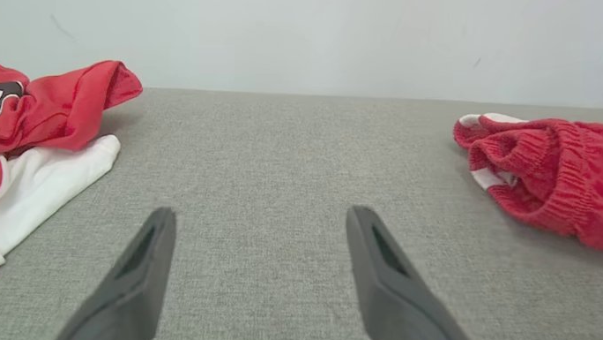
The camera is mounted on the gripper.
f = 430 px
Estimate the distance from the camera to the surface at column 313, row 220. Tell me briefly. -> Depth: 9.7 inches.
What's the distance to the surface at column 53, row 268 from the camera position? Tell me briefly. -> 7.9 inches or so.
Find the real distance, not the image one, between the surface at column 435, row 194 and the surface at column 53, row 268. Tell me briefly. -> Somewhere around 8.7 inches.
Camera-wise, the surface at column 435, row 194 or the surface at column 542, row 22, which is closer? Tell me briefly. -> The surface at column 435, row 194, I think.
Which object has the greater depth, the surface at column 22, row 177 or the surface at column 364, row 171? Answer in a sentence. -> The surface at column 364, row 171 is the farther one.
